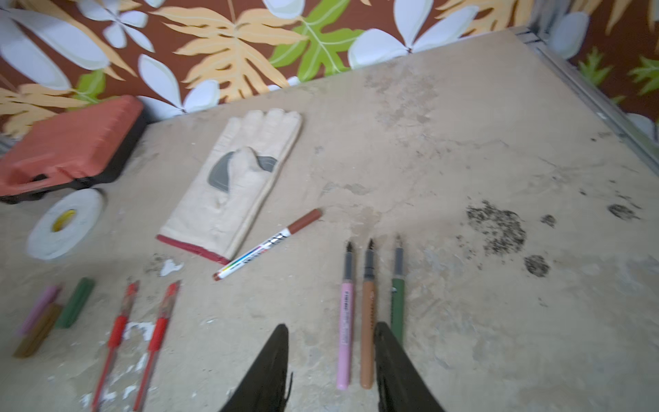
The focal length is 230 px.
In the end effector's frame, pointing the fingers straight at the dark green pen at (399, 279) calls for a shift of 2.7 in right and 2.8 in down.
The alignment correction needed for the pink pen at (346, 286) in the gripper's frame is 0.8 in right and 3.1 in down.
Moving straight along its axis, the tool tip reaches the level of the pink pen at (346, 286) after 4.1 in.
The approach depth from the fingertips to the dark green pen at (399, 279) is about 4.1 in.
